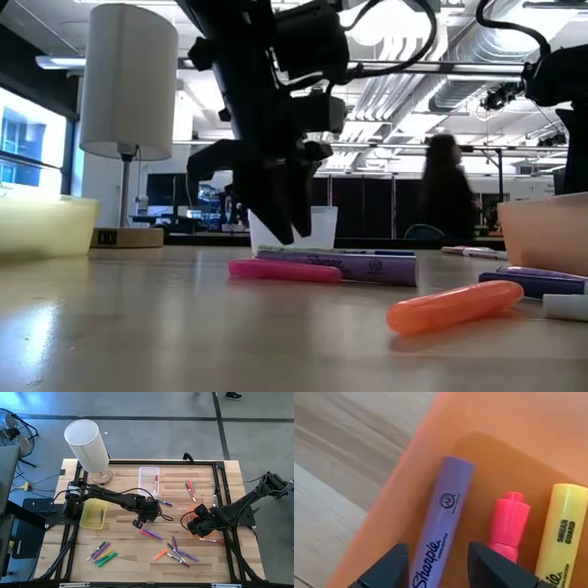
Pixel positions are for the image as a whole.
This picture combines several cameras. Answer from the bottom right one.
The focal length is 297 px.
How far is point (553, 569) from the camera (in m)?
0.150
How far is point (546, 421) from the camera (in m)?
0.177
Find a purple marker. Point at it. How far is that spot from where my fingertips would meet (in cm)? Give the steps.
Where the fingertips would meet: at (442, 552), depth ~ 10.9 cm
Purple marker: at (434, 544), depth ~ 15.5 cm
Ahead = object depth - fingertip depth = 15.5 - 10.9 = 4.6 cm
Right of the fingertips ~ 0.0 cm
Down from the fingertips ~ 0.4 cm
Total distance = sqrt(ahead**2 + right**2 + down**2) = sqrt(4.6**2 + 0.0**2 + 0.4**2) = 4.6 cm
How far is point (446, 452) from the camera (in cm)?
18.0
